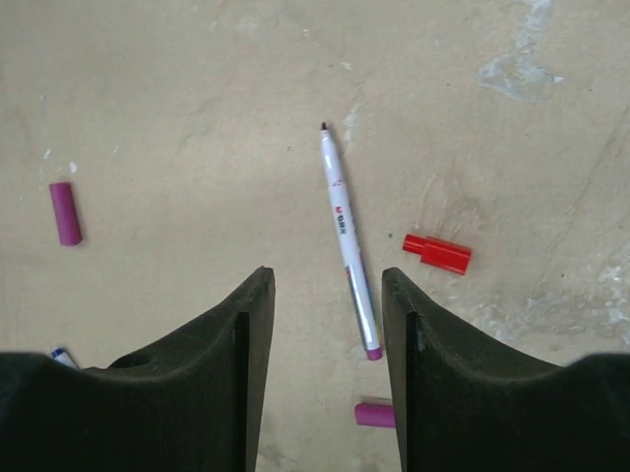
Prompt: Mirror this picture across its vertical midline: is the red cap located at (x=436, y=254) now right or left of centre?
Response: left

Prompt: When the red cap located at (x=436, y=254) is pulled away from the magenta cap located at (x=64, y=213), which side of the red cap located at (x=436, y=254) goes first, left or right?
Response: right

